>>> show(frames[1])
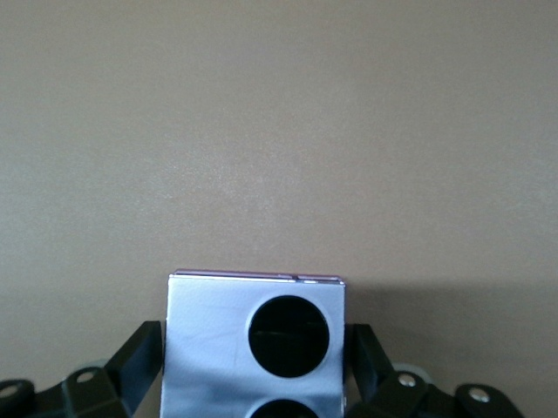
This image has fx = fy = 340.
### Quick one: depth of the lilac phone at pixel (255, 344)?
0.130 meters

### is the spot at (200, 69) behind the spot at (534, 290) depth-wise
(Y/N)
Y

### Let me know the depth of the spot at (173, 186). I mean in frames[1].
0.164 meters

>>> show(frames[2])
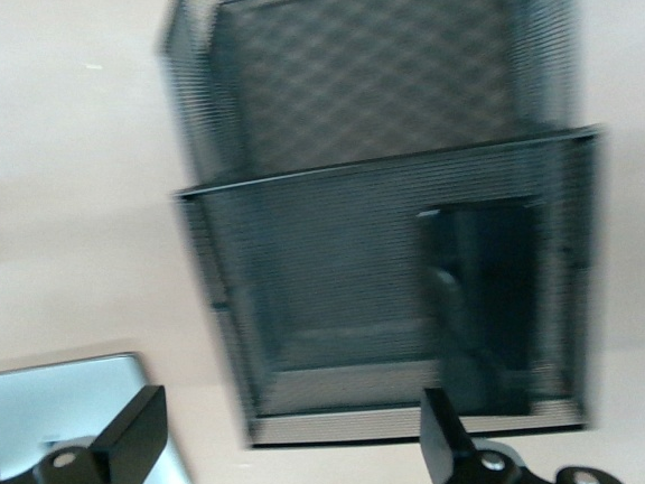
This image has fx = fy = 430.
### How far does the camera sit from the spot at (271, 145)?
0.402 meters

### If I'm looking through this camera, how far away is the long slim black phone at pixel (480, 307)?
0.289 meters

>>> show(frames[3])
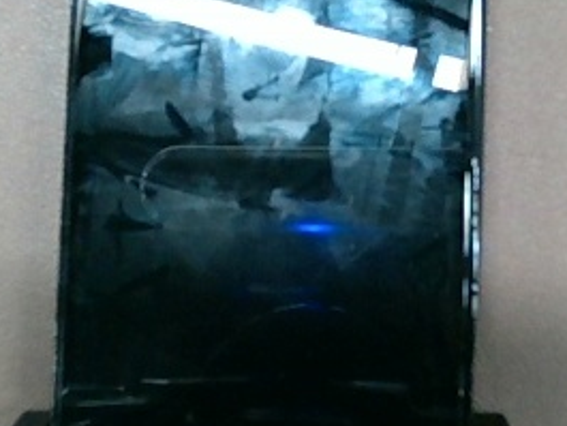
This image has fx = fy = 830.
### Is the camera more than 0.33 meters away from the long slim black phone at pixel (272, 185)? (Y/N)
N

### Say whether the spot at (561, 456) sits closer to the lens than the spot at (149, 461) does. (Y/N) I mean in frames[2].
N

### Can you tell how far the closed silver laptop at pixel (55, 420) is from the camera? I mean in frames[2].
0.536 meters

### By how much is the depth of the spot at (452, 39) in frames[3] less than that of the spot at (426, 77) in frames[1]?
0.023 meters

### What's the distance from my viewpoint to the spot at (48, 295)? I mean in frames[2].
0.486 meters

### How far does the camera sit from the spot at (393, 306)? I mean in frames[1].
0.149 meters

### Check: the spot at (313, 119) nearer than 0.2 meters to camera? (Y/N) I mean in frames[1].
Y

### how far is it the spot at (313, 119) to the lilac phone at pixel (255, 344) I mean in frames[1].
0.104 meters

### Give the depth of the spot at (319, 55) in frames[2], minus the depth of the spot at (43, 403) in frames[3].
0.217 meters

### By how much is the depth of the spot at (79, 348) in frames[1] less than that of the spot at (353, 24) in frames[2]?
0.204 meters

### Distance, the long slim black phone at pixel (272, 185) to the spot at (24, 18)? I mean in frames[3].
0.056 meters

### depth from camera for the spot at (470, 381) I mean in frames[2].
0.311 meters

